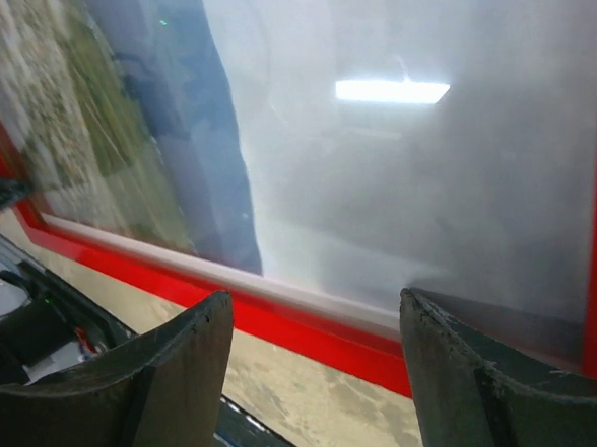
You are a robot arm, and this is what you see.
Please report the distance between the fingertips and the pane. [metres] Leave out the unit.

0.057

